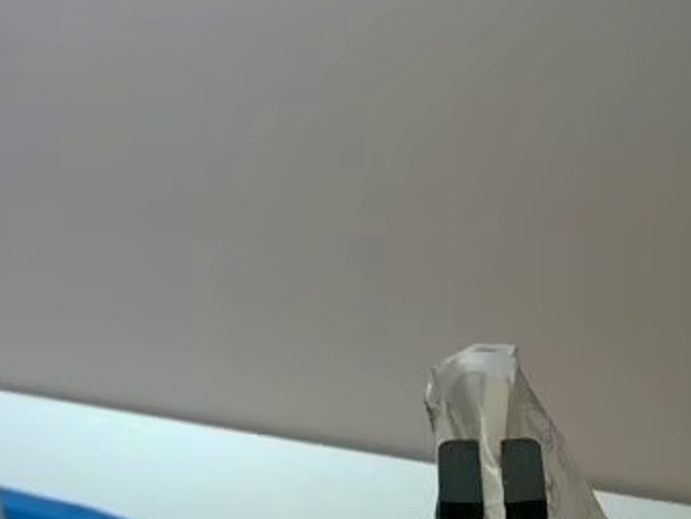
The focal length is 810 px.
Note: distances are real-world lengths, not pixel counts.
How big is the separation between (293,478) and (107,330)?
0.694ft

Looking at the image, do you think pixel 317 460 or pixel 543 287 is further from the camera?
pixel 317 460

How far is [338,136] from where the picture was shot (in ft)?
1.841

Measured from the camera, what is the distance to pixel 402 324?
597 millimetres

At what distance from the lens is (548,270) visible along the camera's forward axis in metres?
0.538

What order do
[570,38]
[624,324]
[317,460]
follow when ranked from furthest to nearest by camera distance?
1. [317,460]
2. [624,324]
3. [570,38]

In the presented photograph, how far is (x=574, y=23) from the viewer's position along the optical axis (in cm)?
47.5

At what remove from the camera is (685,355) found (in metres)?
0.521

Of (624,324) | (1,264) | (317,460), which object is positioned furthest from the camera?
(1,264)

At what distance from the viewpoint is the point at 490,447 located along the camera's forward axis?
0.167 metres

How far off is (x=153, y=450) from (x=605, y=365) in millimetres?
356

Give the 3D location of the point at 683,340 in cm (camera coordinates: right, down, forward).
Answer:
(22.7, 5.4, 51.8)

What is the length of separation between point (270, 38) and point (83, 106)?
0.523 ft

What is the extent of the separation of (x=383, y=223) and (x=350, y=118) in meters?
0.075

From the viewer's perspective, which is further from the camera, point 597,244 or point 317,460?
point 317,460

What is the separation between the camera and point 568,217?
519 millimetres

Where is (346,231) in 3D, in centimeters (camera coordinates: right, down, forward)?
(0.2, -1.9, 58.5)

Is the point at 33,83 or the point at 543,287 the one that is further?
the point at 33,83

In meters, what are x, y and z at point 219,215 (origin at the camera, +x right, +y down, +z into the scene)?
(-0.091, -0.031, 0.619)

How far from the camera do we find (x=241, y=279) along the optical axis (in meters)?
0.634

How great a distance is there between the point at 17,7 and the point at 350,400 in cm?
36.6

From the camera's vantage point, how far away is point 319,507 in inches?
22.57

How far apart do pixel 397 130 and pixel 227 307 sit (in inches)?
8.10
